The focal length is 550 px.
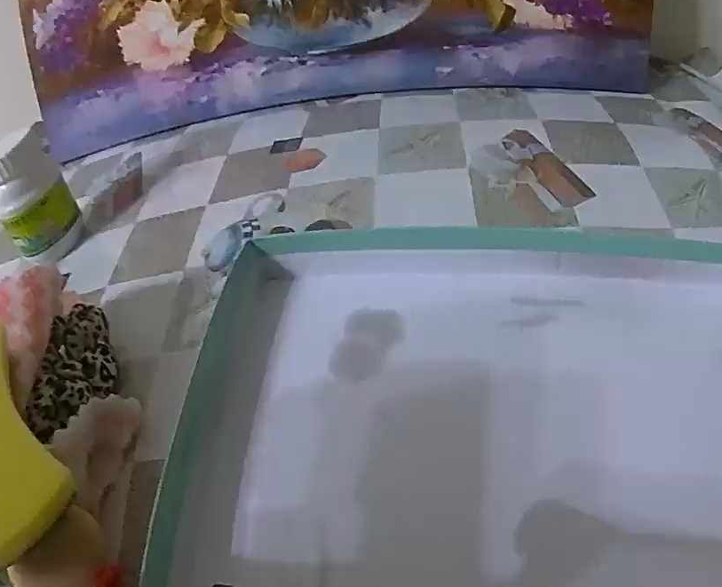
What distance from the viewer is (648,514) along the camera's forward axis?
0.18m

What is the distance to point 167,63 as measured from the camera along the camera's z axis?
0.47m

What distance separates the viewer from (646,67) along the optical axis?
435 millimetres

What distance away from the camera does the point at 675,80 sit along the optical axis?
470 millimetres

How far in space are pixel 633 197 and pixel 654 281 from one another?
84 mm

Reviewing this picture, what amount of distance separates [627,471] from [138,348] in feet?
0.89

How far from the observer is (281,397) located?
257mm

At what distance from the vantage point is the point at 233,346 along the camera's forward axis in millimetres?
278

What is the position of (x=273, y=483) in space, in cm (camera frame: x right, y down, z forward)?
(-4.0, 8.0, 22.6)

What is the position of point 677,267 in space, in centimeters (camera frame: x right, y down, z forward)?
(16.9, -2.1, 26.3)

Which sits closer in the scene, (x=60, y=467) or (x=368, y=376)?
(x=60, y=467)

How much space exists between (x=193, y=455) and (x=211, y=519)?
0.03m

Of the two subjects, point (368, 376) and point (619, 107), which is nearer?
point (368, 376)

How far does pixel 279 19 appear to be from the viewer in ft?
1.47

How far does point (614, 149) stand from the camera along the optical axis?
0.37m

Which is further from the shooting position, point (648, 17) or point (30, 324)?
point (648, 17)

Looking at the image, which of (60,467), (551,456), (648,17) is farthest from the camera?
(648,17)

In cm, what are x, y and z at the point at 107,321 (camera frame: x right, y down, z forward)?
(-15.8, 0.8, 31.5)

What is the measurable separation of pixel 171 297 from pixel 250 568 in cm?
18.4

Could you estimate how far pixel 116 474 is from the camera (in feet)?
0.80

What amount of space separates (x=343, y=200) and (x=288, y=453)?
0.18 meters

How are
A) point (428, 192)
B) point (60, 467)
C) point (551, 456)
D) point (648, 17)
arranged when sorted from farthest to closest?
point (648, 17), point (428, 192), point (551, 456), point (60, 467)

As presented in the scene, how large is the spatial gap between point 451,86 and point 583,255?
0.26m
